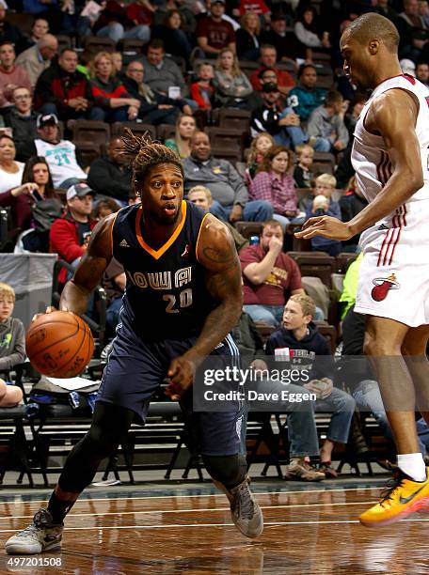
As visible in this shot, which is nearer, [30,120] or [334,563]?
[334,563]

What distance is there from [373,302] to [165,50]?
10.8 meters

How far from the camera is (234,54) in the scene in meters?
13.8

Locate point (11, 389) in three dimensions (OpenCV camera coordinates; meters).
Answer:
(-1.39, 0.70, 7.04)

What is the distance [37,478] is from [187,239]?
142 inches

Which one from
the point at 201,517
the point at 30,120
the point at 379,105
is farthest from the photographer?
the point at 30,120

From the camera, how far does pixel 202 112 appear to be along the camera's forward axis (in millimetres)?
12922

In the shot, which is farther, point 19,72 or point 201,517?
point 19,72

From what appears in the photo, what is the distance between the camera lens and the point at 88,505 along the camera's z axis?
617 centimetres

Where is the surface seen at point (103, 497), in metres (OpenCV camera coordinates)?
(-0.70, 1.32, 6.48)

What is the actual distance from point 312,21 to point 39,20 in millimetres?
5198

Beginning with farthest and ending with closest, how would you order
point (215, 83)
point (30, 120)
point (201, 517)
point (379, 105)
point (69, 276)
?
point (215, 83)
point (30, 120)
point (69, 276)
point (201, 517)
point (379, 105)

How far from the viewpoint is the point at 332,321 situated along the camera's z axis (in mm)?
9461

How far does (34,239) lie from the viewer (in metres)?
9.27

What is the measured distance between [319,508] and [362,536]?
109 cm

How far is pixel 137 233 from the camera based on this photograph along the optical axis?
4477 millimetres

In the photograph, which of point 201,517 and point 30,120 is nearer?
point 201,517

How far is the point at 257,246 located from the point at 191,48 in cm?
680

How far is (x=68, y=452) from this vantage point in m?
7.50

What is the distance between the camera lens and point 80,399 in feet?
23.8

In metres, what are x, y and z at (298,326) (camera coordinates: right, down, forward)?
(0.64, 0.30, 7.81)

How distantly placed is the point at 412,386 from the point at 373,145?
1.01 meters

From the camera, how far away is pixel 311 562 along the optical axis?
426 cm
